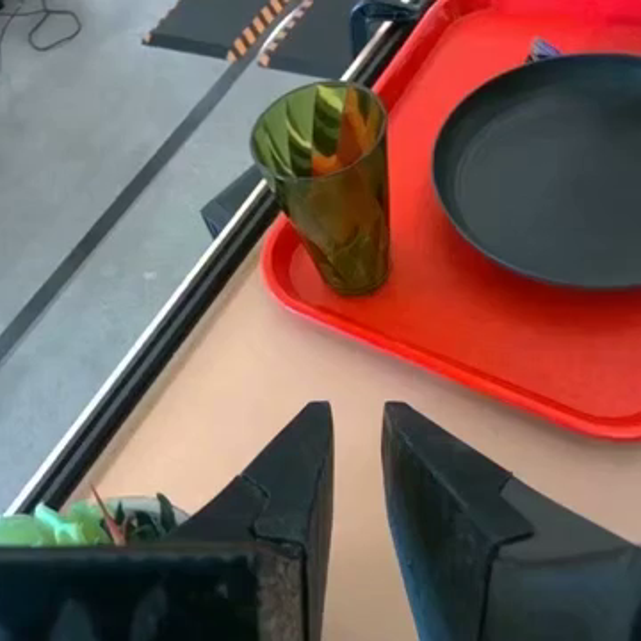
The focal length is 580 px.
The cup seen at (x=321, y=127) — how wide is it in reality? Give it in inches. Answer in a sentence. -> Measured across, the cup seen at (x=321, y=127) comes to 3.2 in.
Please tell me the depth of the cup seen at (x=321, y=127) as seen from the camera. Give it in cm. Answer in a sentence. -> The cup seen at (x=321, y=127) is at a depth of 42.9 cm.
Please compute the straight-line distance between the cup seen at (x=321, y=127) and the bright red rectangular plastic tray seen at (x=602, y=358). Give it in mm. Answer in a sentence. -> The real-world distance between the cup seen at (x=321, y=127) and the bright red rectangular plastic tray seen at (x=602, y=358) is approximately 267 mm.
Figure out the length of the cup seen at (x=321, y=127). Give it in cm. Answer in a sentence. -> Judging from the image, the cup seen at (x=321, y=127) is about 14.5 cm long.
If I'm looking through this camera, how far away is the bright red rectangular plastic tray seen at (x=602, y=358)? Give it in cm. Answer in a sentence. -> The estimated depth of the bright red rectangular plastic tray seen at (x=602, y=358) from the camera is 41.6 cm.
